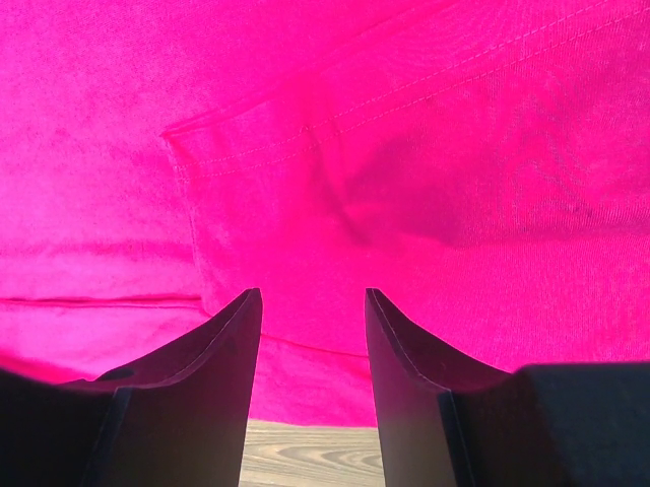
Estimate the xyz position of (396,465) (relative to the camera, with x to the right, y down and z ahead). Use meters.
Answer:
(0.015, 0.049, 0.087)

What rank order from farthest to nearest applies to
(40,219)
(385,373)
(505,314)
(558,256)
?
(40,219) > (505,314) > (558,256) > (385,373)

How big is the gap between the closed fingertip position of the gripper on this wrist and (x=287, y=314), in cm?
7.4

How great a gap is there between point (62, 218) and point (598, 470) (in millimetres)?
266

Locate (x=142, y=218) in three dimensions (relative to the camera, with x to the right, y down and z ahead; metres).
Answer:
(-0.100, -0.015, 0.214)

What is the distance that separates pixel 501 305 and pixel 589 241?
0.151ft

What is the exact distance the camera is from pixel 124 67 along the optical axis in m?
0.17

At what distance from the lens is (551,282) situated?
0.563 ft

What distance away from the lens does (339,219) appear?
7.22 inches

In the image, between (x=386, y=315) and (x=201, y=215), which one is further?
(x=201, y=215)

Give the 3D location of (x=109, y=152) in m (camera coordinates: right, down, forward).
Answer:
(-0.109, -0.046, 0.197)

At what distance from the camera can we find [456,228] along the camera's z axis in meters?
0.17

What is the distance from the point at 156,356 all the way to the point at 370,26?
5.01 inches

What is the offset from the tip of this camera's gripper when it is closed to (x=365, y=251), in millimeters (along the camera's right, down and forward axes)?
(24, -17, 39)

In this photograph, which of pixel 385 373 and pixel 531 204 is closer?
pixel 385 373

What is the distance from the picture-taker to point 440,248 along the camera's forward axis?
0.18 metres

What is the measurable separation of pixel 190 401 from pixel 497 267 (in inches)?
5.65

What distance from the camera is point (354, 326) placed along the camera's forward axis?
211 mm

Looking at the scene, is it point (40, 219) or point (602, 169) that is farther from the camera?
point (40, 219)

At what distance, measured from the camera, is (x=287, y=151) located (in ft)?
0.57

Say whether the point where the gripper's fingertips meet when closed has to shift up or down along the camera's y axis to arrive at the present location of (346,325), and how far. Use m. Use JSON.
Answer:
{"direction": "down", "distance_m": 0.023}

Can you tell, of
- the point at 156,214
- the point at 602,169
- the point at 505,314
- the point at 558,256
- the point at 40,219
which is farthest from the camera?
the point at 40,219

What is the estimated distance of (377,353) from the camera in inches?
4.63

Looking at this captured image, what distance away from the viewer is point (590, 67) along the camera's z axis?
0.13m

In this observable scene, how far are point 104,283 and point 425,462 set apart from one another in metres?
0.24

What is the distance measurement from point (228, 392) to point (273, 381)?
157 mm

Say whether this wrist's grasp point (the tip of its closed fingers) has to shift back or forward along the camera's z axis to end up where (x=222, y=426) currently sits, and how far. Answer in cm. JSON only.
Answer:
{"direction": "back", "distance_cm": 5.4}
